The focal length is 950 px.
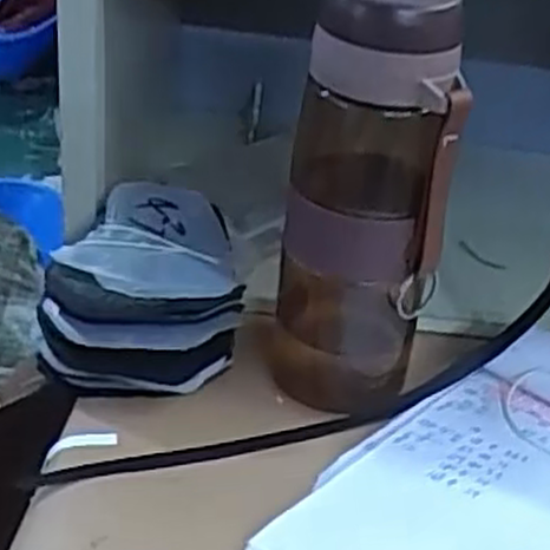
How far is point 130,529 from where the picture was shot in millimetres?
422

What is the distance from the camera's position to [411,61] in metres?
0.395

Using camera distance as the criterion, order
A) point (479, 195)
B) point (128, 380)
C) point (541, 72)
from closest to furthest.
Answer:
point (128, 380)
point (541, 72)
point (479, 195)

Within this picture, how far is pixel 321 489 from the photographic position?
444 millimetres

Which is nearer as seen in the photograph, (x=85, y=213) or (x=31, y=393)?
(x=85, y=213)

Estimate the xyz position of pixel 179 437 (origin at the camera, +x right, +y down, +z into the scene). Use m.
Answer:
(-0.048, 0.082, 0.477)

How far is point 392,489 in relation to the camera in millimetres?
441

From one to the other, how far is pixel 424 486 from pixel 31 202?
128.0 cm

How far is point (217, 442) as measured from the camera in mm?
482

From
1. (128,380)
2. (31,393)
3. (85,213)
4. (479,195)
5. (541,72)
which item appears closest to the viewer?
(128,380)

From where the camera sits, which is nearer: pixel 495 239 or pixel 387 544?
pixel 387 544

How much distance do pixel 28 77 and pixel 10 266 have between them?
44.09 inches

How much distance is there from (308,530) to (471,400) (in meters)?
0.136

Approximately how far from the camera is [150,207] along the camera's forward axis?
0.518 metres

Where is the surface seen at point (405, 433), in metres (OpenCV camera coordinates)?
(0.067, 0.081, 0.479)

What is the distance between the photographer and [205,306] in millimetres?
471

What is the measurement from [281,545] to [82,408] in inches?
5.56

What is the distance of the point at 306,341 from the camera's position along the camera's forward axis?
1.710ft

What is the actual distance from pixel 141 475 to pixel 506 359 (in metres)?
0.205

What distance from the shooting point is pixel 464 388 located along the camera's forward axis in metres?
0.506

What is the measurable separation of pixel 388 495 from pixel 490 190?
1.418 ft

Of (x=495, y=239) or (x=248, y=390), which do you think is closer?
(x=248, y=390)

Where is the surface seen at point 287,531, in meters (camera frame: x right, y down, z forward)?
(0.005, 0.113, 0.414)
